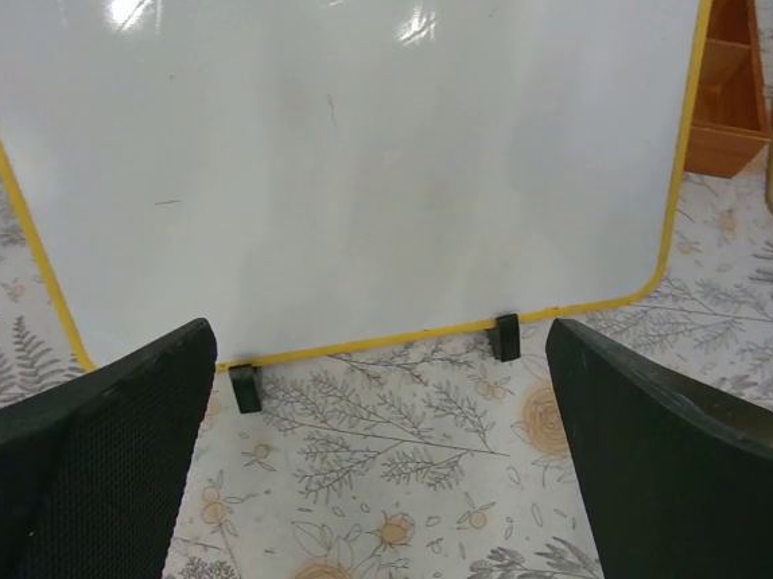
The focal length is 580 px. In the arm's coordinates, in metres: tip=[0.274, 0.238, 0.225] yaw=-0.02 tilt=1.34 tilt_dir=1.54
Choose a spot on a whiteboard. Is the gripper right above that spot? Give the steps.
Whiteboard: at (335, 138)
Going straight down, the gripper lands at: (381, 458)
Offset right in the picture ≈ -0.023 m
Offset up in the picture ≈ 0.132 m
Picture right, in the arm's axes = (cos(yaw), sin(yaw)) = (cos(-0.02), sin(-0.02)) = (1.000, -0.020)
Picture up, in the arm's axes = (-sin(yaw), cos(yaw)) = (0.020, 1.000)
Move = offset right × picture right + offset up × picture up = -0.023 × (1.000, -0.020) + 0.132 × (0.020, 1.000) = (-0.020, 0.132) m
Goal = tip + move = (0.274, 0.238) + (-0.020, 0.132) = (0.254, 0.370) m
Length of the move = √((-0.020)² + 0.132²) = 0.134 m
Lined up (within 0.02 m)? 0.134 ≥ 0.02, so no
